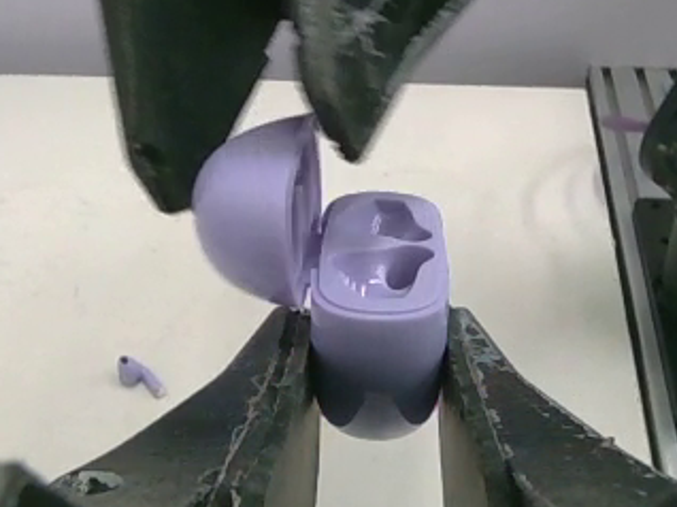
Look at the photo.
What's the additional depth of point x=207, y=229 compared with point x=273, y=433?
Approximately 31 mm.
What's the additional depth of point x=392, y=177 compared with point x=194, y=103?
Approximately 481 mm.
What's the additional depth of point x=571, y=209 compared with point x=296, y=265?
Approximately 461 mm.
Report the depth value at point x=248, y=412.
Approximately 97 mm.
How distant is point x=571, y=209 from point x=194, y=103?
Approximately 479 mm.
How far is point x=248, y=412 to point x=296, y=265?
Approximately 29 mm.
